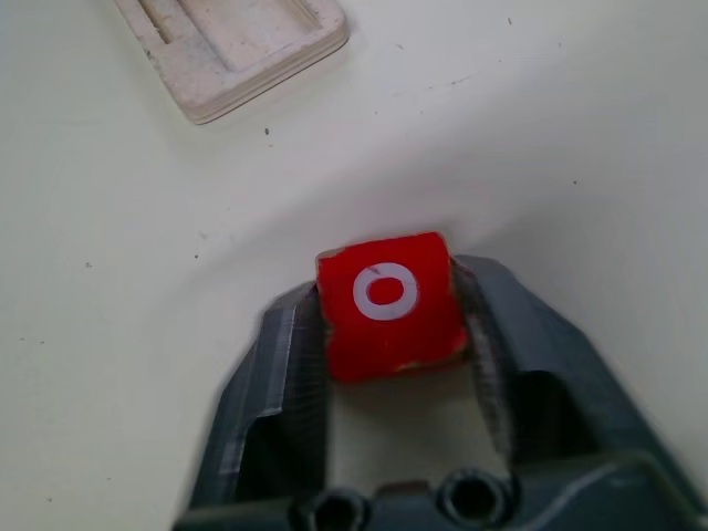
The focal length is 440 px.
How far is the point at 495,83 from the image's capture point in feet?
0.420

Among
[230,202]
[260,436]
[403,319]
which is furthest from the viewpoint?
[230,202]

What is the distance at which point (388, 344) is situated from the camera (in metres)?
0.095

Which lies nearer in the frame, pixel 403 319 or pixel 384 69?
pixel 403 319

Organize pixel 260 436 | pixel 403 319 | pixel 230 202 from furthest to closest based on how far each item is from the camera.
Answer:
1. pixel 230 202
2. pixel 403 319
3. pixel 260 436

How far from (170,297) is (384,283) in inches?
2.20

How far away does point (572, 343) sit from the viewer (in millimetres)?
67

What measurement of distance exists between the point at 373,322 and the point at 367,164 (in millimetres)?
48

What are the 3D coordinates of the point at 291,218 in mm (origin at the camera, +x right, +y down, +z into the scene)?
(-15, -13, 118)

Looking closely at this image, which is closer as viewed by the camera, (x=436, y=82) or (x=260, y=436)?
(x=260, y=436)

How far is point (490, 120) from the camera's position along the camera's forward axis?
0.407ft

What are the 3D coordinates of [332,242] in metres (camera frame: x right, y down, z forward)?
(-0.004, -0.006, 0.114)

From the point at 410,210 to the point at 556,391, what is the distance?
0.207 ft

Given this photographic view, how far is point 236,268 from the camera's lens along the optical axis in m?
0.114

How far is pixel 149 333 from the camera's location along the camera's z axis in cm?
10.9

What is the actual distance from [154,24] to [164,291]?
85 millimetres

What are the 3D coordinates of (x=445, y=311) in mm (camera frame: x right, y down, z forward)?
(21, 10, 95)

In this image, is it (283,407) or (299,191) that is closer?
(283,407)

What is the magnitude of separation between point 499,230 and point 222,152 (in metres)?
0.079

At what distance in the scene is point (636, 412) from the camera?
0.061 metres

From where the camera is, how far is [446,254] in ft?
0.325

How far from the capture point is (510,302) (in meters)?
0.076
